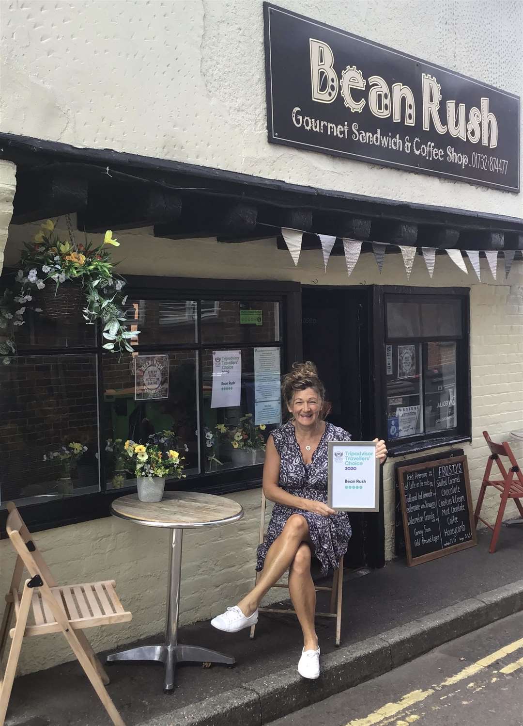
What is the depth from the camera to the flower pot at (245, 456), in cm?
493.0
